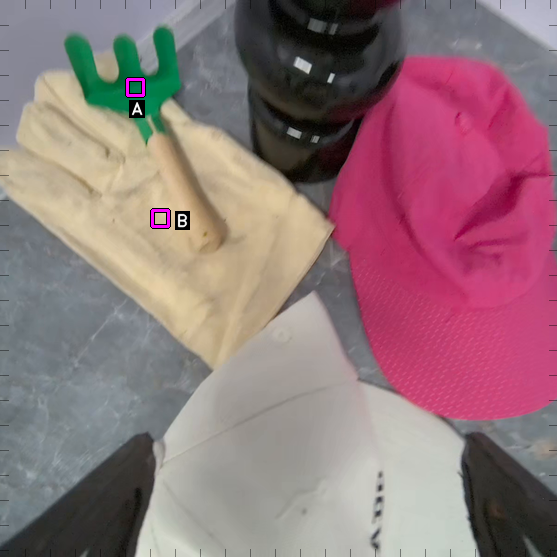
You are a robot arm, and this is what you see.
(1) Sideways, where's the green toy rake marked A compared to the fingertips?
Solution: Maybe 5in to the left.
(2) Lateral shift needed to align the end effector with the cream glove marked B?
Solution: Around 4in to the left.
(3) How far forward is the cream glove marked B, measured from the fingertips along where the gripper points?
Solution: The cream glove marked B is 6in ahead.
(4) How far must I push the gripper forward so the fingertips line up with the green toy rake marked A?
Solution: Roughly 8in ahead of the tips.
